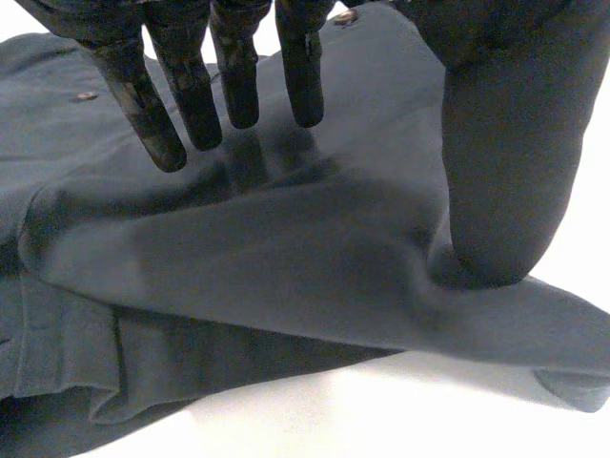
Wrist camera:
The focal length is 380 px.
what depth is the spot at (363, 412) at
Around 25.3 centimetres

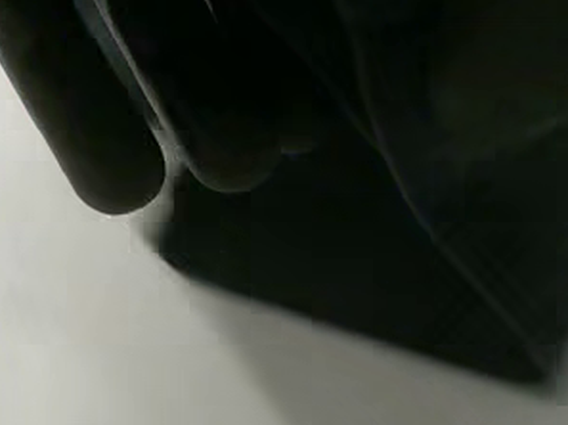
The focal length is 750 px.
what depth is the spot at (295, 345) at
Around 33.9 centimetres

